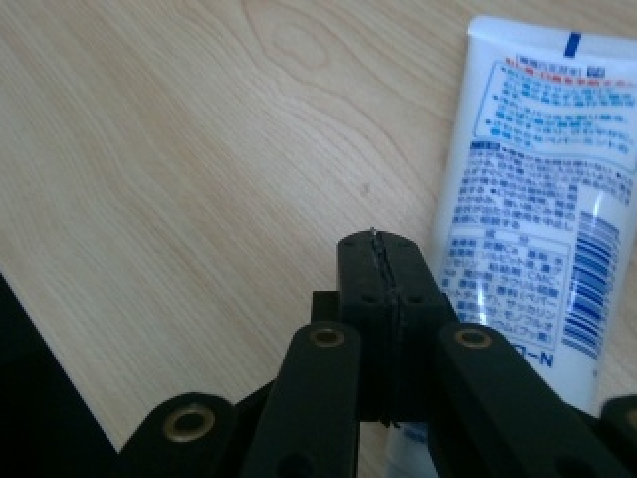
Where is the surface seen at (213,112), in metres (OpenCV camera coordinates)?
(-0.037, -0.045, 0.154)

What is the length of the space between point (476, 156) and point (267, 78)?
0.08m

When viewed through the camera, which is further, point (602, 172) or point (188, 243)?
point (188, 243)

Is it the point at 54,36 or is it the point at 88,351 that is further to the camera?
the point at 54,36

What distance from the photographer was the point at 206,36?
0.535 feet

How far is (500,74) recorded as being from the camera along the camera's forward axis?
0.405 feet

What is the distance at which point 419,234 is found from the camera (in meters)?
0.13

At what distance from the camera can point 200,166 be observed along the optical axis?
150 millimetres

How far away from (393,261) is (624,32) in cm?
11.5

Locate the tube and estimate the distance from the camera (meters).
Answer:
[554,190], 0.101 meters

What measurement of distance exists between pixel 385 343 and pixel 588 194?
2.48 inches

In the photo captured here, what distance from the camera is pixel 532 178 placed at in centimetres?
10.4

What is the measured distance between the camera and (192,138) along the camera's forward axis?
6.05 inches

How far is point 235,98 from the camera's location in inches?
6.06

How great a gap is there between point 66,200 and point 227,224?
63 millimetres

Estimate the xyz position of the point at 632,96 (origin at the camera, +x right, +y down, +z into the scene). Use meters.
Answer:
(0.085, -0.039, 0.113)

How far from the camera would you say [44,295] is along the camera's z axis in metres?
0.15

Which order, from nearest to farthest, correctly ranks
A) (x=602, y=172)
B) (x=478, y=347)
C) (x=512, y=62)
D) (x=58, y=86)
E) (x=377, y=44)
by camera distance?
(x=478, y=347)
(x=602, y=172)
(x=512, y=62)
(x=377, y=44)
(x=58, y=86)
